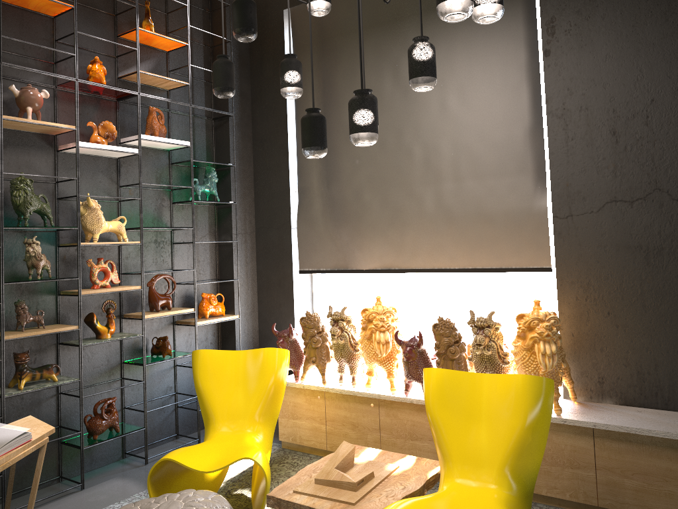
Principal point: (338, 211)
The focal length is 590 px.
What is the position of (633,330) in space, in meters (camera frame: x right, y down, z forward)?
(1.73, 0.70, 3.44)

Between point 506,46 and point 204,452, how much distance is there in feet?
10.9

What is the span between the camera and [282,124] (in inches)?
210

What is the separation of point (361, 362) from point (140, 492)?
5.62 ft

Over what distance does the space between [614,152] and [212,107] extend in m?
3.43

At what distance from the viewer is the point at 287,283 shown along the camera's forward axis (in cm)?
525

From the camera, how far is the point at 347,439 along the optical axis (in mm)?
4112

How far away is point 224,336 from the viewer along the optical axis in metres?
5.27

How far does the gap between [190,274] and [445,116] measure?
2.51 metres

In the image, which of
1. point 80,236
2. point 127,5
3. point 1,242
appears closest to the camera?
point 1,242

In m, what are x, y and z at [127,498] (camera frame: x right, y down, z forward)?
(-1.33, 1.79, 3.67)

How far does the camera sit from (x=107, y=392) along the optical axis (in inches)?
171

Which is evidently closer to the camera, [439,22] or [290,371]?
[439,22]

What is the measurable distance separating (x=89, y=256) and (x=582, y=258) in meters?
3.40

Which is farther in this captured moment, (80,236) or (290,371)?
(290,371)

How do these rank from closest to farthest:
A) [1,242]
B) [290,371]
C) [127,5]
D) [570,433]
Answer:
[570,433]
[1,242]
[127,5]
[290,371]

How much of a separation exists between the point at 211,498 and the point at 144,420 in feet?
5.49

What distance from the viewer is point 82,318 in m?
4.21

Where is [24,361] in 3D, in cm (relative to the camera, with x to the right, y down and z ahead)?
(-196, 93, 366)

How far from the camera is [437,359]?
12.1ft

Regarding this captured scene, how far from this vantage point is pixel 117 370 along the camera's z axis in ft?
14.5

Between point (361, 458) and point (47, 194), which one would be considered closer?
point (361, 458)

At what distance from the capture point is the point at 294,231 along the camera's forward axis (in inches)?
207
